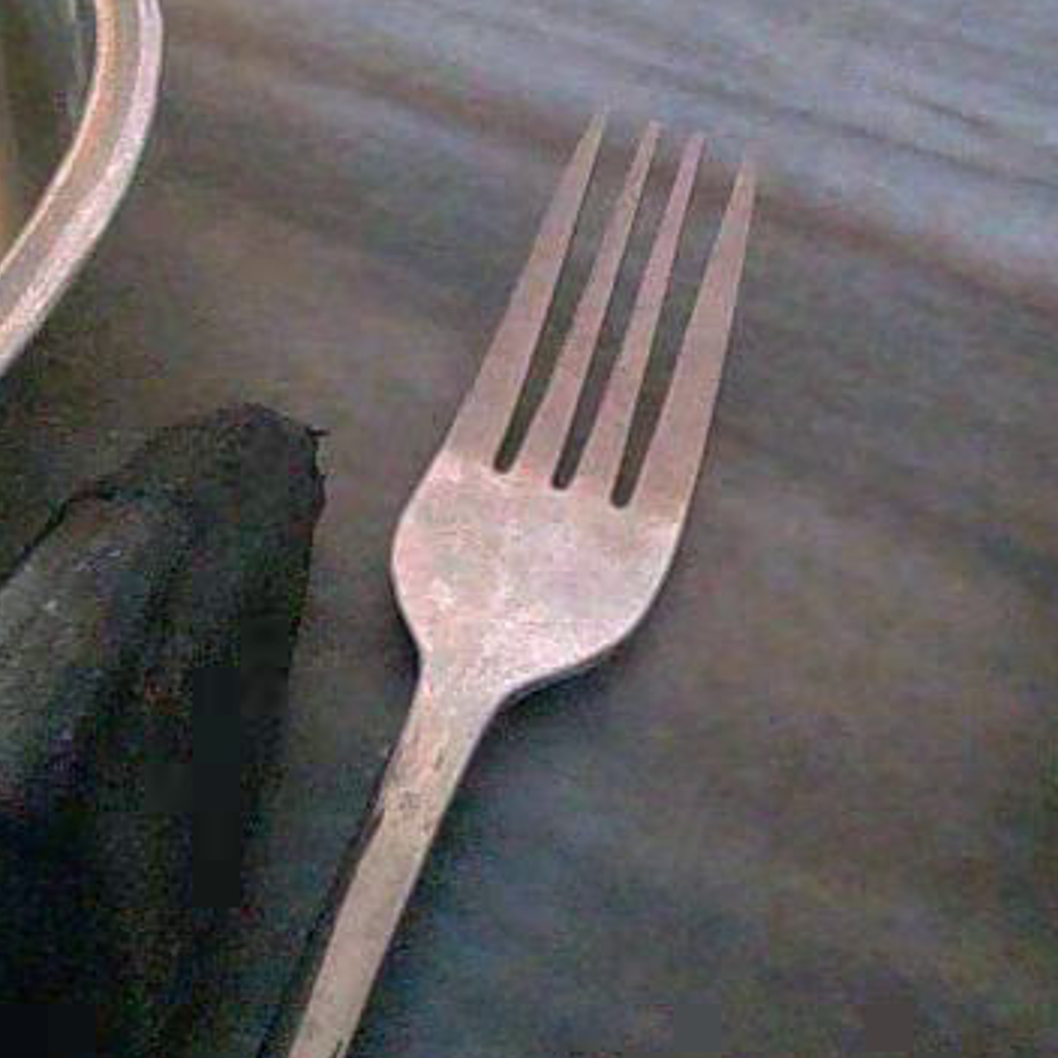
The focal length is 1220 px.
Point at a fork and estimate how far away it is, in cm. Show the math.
Location: (527, 572)
Edge pixels: (391, 577), (581, 667)
Span in the image = √((581 − 391)² + (667 − 577)²) = 210 px
Actual span ≈ 1.8 cm
Depth = focal length × actual span / span in the image = 1220 × 1.8 / 210 = 10.5 cm
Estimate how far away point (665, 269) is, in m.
0.135
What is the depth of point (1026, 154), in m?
0.158
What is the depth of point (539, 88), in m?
0.158
